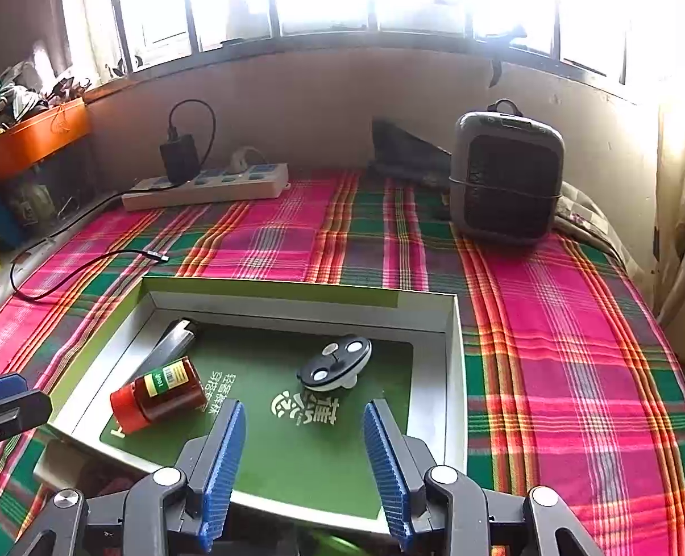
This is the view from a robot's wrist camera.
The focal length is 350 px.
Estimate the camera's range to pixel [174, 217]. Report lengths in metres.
The depth is 0.430 m.

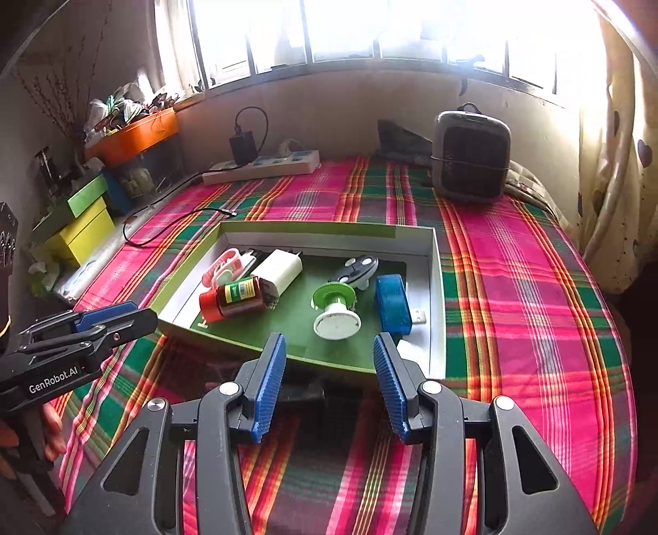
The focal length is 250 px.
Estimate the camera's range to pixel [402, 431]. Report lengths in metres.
The depth is 0.065 m.

